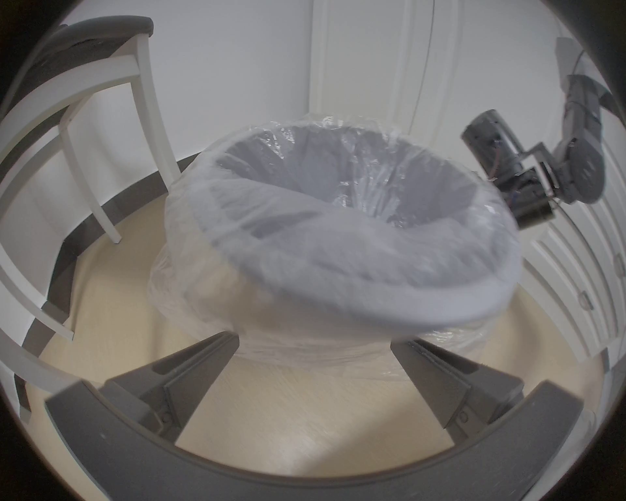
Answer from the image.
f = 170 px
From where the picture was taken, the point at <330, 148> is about 19.1 centimeters away.
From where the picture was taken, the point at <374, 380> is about 20.5 centimeters away.
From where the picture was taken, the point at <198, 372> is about 5.3 centimeters away.
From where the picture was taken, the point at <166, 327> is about 22.6 centimeters away.
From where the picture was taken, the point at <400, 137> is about 16.7 centimeters away.
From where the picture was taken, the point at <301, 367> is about 21.6 centimeters away.
